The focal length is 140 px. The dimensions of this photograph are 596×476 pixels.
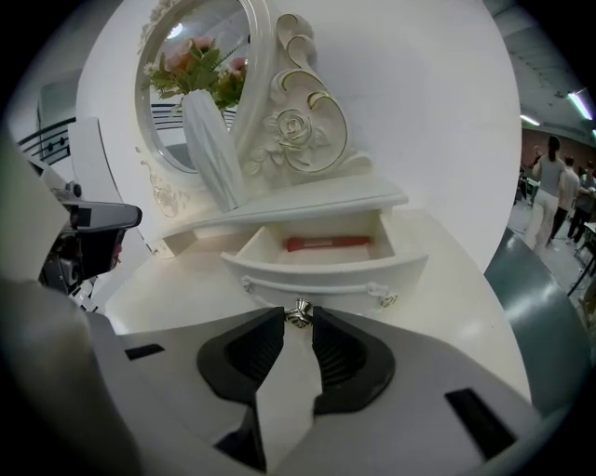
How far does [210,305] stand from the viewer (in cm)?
19.1

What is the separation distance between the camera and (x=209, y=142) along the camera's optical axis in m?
0.160

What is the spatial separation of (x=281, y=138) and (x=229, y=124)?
4.46 inches

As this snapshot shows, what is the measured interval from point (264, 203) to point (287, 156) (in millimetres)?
103

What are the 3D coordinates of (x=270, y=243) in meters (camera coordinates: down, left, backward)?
(0.005, 0.037, -0.186)

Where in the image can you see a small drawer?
(327, 276)

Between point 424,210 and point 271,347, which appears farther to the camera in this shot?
point 424,210

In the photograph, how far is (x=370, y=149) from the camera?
0.715 feet

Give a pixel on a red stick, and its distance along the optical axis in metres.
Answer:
(327, 244), 0.194 metres

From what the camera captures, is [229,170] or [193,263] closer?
[229,170]

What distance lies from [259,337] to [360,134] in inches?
12.43

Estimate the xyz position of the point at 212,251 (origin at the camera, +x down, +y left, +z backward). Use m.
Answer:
(0.031, 0.219, -0.329)

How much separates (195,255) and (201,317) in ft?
0.752

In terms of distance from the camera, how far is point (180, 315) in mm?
183

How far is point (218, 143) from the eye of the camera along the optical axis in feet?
0.551

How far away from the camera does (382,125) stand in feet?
0.613

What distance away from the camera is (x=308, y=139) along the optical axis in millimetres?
199

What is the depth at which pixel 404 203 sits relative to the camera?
0.387 feet

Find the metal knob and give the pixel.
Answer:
[298, 313]

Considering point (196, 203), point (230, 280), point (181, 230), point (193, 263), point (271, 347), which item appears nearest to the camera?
point (271, 347)
